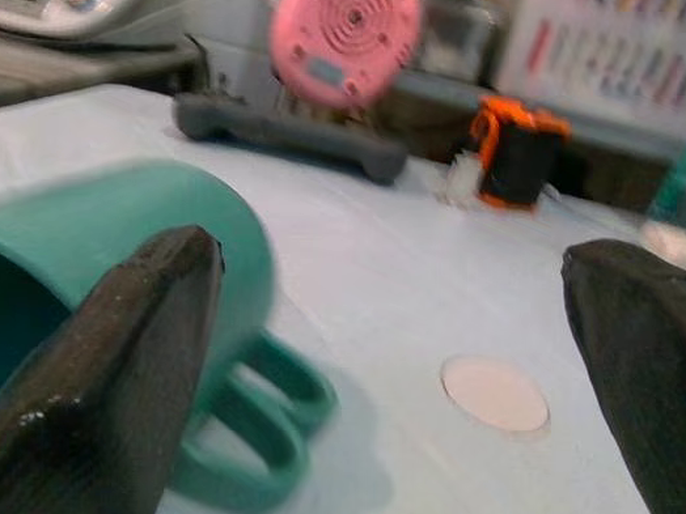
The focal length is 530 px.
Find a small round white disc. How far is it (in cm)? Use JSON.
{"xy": [496, 394], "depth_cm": 23.4}
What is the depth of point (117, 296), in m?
0.07
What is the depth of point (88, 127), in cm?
43.4
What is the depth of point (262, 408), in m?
0.15
